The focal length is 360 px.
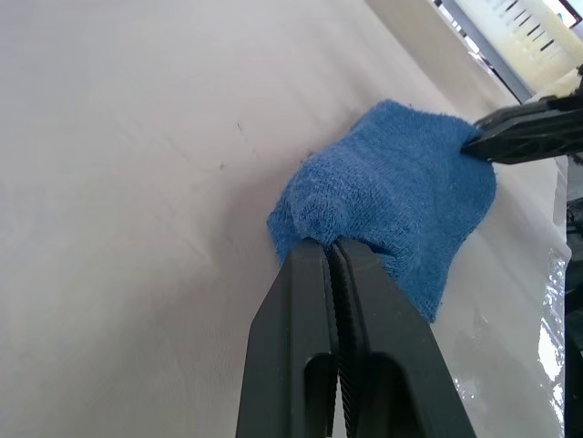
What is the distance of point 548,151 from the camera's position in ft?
0.65

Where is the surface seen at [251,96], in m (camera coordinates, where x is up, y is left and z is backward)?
(0.062, 0.020, -0.174)

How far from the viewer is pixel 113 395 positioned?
81 mm

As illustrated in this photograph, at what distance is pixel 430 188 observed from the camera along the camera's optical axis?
179mm

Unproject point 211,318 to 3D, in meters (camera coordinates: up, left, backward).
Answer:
(-0.027, 0.023, -0.102)

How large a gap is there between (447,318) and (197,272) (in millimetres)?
120

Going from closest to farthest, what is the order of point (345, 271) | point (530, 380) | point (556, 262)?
point (345, 271) < point (530, 380) < point (556, 262)

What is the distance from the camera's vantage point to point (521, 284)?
0.23 meters

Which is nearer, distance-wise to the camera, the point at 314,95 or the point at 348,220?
the point at 348,220

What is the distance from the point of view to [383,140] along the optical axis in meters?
0.18

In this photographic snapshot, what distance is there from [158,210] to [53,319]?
0.138 ft

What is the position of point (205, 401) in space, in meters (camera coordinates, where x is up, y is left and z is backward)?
(-0.046, 0.022, -0.091)

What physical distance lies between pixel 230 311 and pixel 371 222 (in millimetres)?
51

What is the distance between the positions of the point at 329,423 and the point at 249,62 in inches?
7.03

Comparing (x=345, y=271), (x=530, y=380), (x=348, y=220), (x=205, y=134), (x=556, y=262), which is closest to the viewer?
(x=345, y=271)

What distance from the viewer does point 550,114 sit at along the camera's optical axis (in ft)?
0.64

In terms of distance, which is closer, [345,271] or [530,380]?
[345,271]

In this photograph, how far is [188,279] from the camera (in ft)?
0.34

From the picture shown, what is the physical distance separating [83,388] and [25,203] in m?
0.05

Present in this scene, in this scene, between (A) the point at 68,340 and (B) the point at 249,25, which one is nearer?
(A) the point at 68,340

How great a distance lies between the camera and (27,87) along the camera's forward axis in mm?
110

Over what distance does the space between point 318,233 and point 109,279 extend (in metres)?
0.06

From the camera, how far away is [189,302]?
10.2 cm
